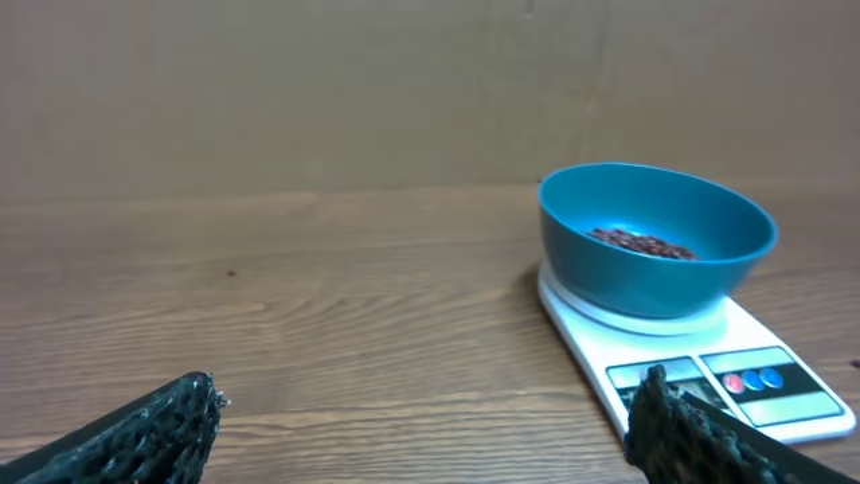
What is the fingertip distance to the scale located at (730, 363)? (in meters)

about 0.299 m

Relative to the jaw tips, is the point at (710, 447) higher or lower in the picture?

lower

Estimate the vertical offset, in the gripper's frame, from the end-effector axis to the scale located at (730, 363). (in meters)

down: 0.137 m

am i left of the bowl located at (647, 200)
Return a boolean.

true

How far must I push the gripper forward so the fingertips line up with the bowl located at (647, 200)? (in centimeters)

about 31.1 cm

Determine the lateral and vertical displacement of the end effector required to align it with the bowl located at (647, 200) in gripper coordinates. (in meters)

right: 0.201 m; down: 0.071 m

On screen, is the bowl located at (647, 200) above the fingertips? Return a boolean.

true

